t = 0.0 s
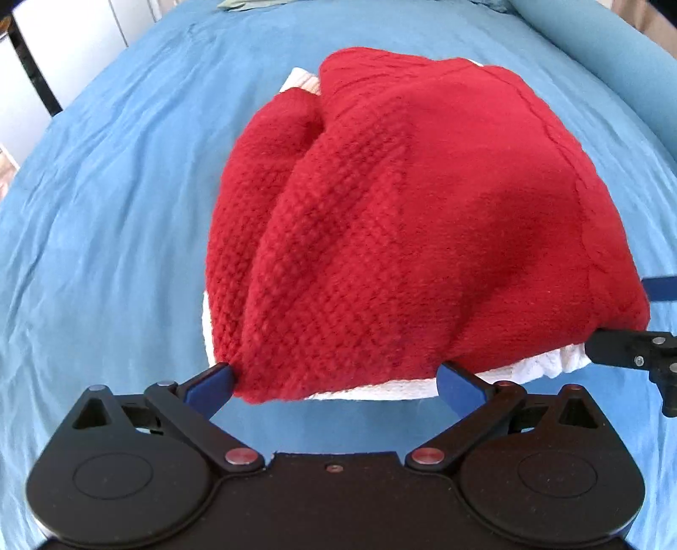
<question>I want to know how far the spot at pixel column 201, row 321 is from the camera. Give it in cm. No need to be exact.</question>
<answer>21 centimeters</answer>
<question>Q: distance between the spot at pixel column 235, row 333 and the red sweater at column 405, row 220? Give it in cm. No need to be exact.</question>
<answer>9 centimeters</answer>
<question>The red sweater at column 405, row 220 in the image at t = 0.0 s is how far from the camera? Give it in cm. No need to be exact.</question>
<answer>13 centimeters</answer>
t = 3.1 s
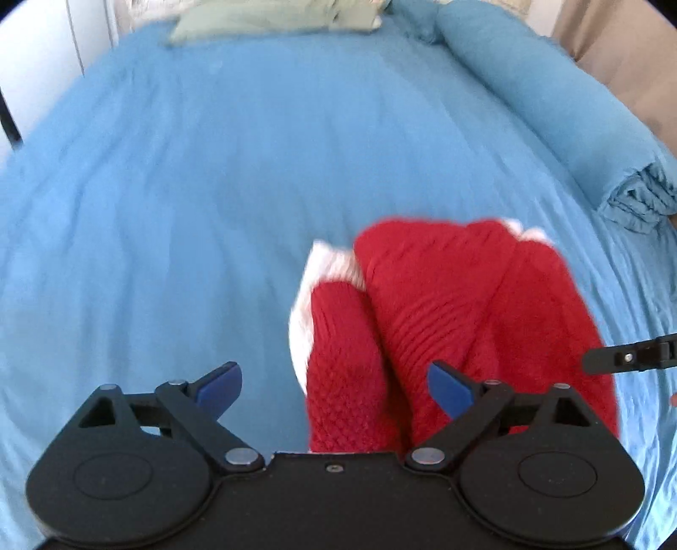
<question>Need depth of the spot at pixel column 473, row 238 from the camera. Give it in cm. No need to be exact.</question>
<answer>23 centimeters</answer>
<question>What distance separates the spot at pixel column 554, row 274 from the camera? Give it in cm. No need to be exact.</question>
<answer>21 centimeters</answer>
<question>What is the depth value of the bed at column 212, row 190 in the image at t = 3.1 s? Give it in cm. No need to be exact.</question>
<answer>33 centimeters</answer>
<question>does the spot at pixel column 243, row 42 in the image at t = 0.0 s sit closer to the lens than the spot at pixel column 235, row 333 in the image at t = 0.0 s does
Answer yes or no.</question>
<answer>no</answer>
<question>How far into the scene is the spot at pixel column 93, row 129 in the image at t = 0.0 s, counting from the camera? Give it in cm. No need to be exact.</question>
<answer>33 centimeters</answer>
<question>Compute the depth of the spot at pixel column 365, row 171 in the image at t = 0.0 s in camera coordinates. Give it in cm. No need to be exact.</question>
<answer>13 centimeters</answer>
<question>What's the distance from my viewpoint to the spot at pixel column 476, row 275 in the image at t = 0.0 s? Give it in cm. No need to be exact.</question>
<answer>12 centimeters</answer>
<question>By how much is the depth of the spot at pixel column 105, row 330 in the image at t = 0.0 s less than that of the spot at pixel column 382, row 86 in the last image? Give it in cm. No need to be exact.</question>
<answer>27 centimeters</answer>
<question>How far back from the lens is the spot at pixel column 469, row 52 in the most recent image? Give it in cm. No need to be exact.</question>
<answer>58 centimeters</answer>
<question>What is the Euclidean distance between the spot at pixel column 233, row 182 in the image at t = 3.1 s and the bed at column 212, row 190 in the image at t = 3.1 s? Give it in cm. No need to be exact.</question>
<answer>3 centimeters</answer>
